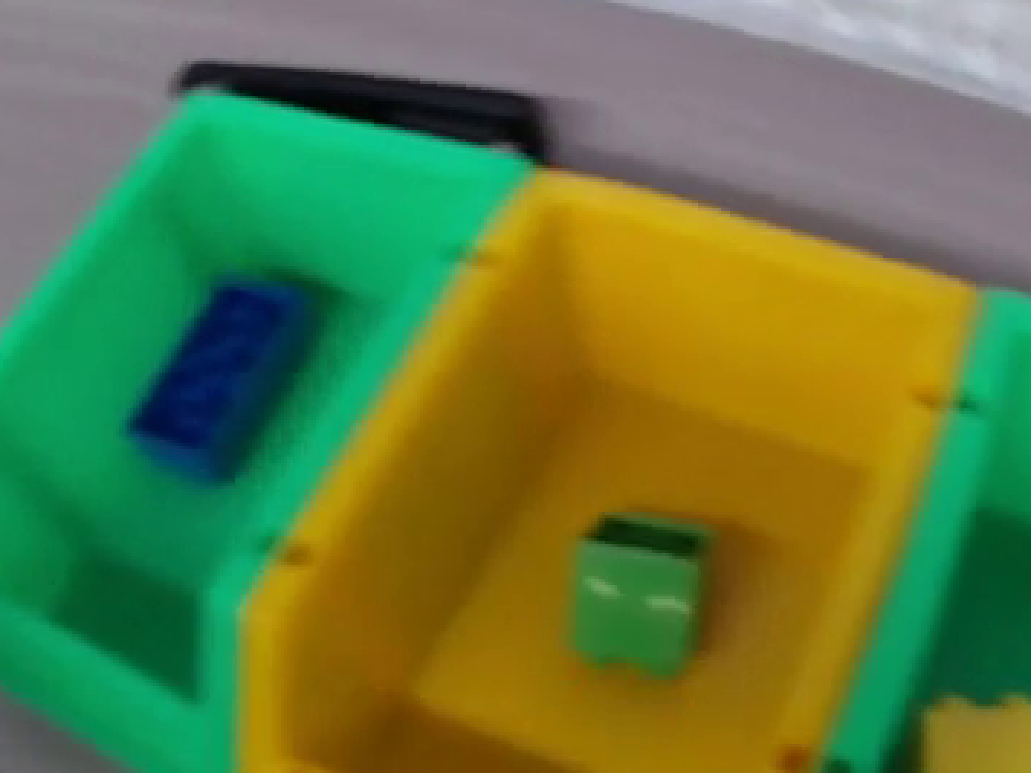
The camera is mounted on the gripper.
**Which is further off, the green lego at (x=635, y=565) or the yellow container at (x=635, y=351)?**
the yellow container

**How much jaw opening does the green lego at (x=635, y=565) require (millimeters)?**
30 millimeters

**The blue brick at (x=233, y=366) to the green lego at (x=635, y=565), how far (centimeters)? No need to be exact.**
15 centimeters

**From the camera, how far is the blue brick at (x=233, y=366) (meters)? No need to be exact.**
0.37 meters

